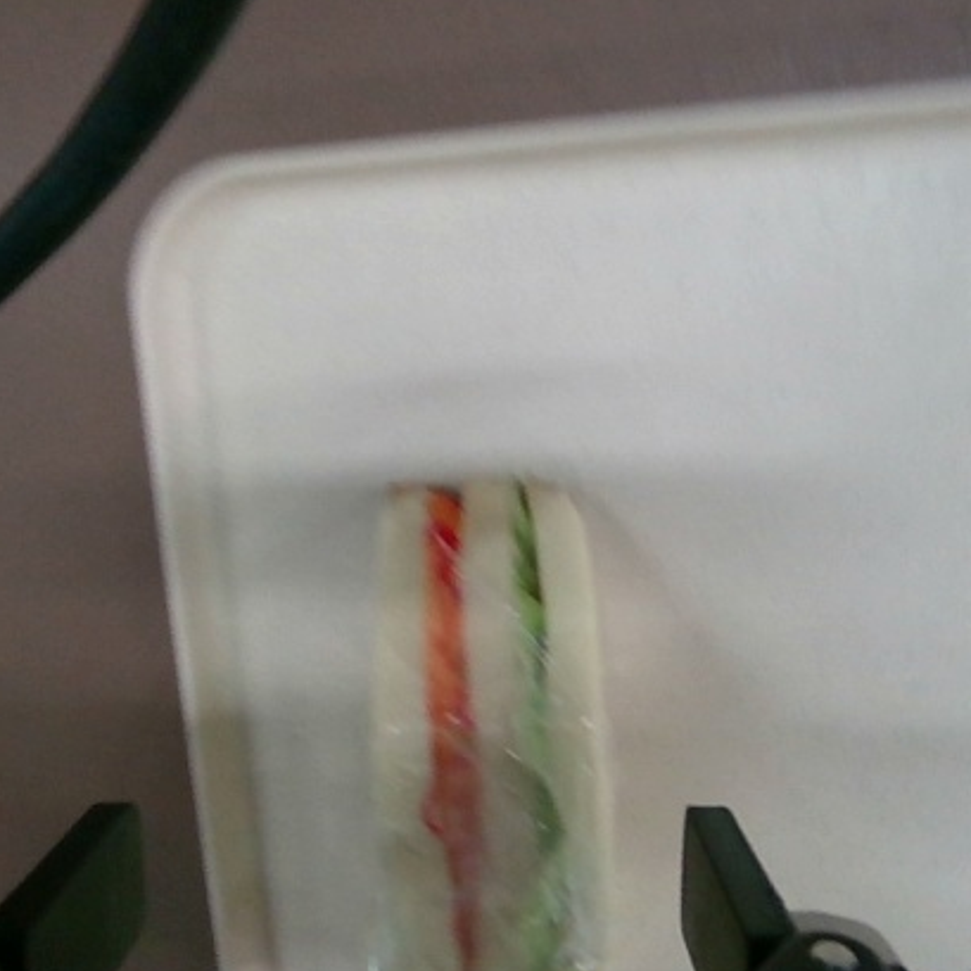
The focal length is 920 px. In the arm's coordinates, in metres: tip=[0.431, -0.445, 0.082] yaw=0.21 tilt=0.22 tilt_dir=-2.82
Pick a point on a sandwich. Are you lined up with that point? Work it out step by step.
Sandwich: pixel (490, 772)
Spot straight below the gripper: (450, 765)
Offset right in the image ≈ 0.008 m
Offset up in the image ≈ -0.002 m
Image right, in the arm's axes = (cos(yaw), sin(yaw)) = (cos(0.21), sin(0.21)) = (0.978, 0.208)
Image up, in the arm's axes = (-sin(yaw), cos(yaw)) = (-0.208, 0.978)
Move = offset right × image right + offset up × image up = 0.008 × (0.978, 0.208) + (-0.002) × (-0.208, 0.978) = (0.008, 0.000) m
New position = tip + move = (0.431, -0.445) + (0.008, 0.000) = (0.439, -0.445) m
Length of the move = √(0.008² + 0.000²) = 0.008 m
Lined up (within 0.02 m)? 0.008 < 0.02, so yes
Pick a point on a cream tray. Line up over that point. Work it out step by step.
Cream tray: pixel (910, 419)
Spot straight below the gripper: (450, 765)
Offset right in the image ≈ 0.094 m
Offset up in the image ≈ 0.065 m
Image right, in the arm's axes = (cos(yaw), sin(yaw)) = (cos(0.21), sin(0.21)) = (0.978, 0.208)
Image up, in the arm's axes = (-sin(yaw), cos(yaw)) = (-0.208, 0.978)
Move = offset right × image right + offset up × image up = 0.094 × (0.978, 0.208) + 0.065 × (-0.208, 0.978) = (0.078, 0.083) m
New position = tip + move = (0.431, -0.445) + (0.078, 0.083) = (0.509, -0.362) m
Length of the move = √(0.078² + 0.083²) = 0.114 m
Lined up before the move (within 0.02 m)? 0.114 ≥ 0.02, so no
